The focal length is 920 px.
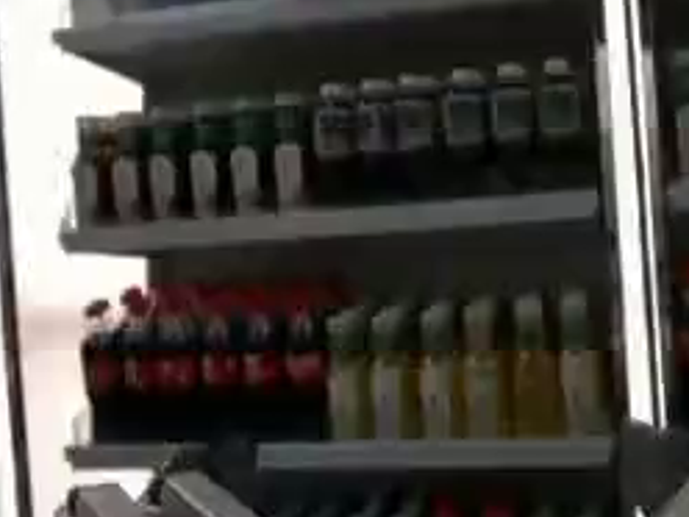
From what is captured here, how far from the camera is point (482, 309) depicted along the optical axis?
1.39 m

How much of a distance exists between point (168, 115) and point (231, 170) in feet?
0.52

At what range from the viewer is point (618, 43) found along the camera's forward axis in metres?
1.17

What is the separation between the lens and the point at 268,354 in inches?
58.02

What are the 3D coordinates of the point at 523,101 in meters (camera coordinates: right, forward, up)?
(0.275, 1.385, 0.238)

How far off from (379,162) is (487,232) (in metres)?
0.33

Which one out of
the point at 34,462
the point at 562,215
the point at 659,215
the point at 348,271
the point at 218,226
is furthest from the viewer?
the point at 34,462

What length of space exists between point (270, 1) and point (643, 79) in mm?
616

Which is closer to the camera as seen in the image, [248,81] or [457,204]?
[457,204]

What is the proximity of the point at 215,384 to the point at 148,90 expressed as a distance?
704 mm

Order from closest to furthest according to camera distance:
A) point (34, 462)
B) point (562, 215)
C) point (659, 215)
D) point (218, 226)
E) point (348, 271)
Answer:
point (659, 215)
point (562, 215)
point (218, 226)
point (348, 271)
point (34, 462)

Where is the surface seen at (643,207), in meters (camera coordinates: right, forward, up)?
(0.390, 1.171, 0.067)

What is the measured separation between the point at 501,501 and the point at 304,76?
2.733 feet

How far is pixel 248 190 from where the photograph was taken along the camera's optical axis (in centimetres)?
150.7

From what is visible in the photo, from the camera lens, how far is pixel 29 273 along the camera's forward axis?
2.31 m

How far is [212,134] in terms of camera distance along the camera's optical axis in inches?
60.76

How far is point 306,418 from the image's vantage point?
1477 millimetres

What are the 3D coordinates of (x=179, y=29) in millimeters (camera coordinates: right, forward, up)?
(-267, 1535, 375)

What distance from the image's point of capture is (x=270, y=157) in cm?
150.5

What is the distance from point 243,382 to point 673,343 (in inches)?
26.26

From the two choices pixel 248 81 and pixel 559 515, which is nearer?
pixel 559 515

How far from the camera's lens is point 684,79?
4.312 ft

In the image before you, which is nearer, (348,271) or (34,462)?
(348,271)
